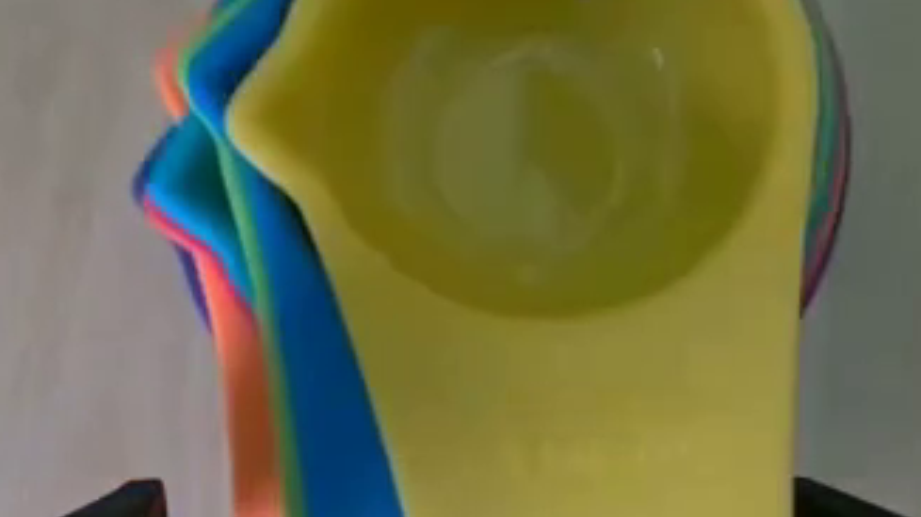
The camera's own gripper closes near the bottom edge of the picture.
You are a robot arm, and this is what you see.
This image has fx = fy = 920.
What left-right shift would put the TCP in line with the yellow measuring cup @ (524, 111) (millimetres)? No need to be exact. Number only. Count right as positive.
Answer: 8
Along the line the hand is pointing, how far ahead of the fingertips does the yellow measuring cup @ (524, 111) lie (millimetres)? No need to be exact. Number only.
Answer: 19
The yellow measuring cup @ (524, 111) - up or down from the gripper axis in the wrist image?
Answer: up
